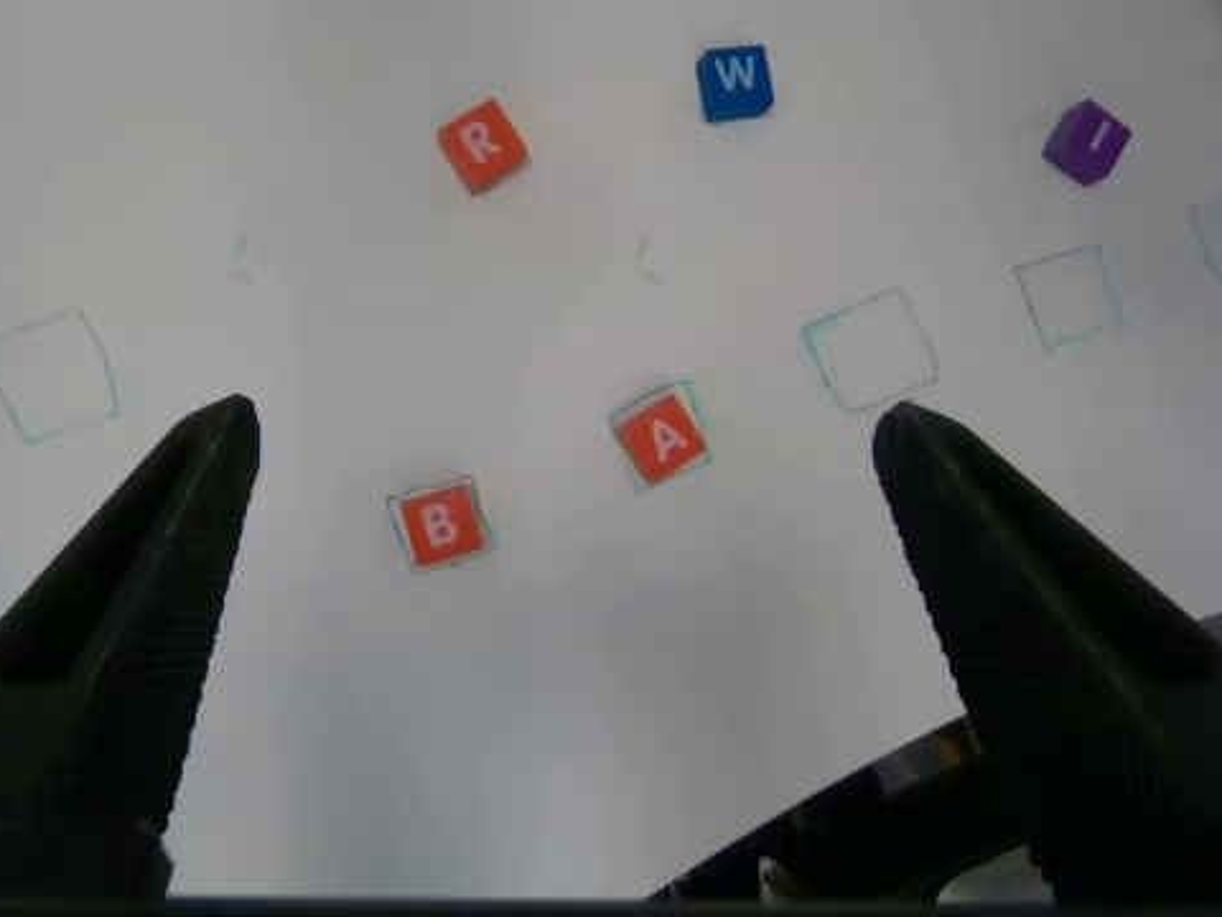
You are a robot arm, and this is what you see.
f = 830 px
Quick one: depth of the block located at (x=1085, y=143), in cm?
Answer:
40.9 centimeters
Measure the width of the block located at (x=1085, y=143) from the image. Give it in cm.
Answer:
3.4 centimeters
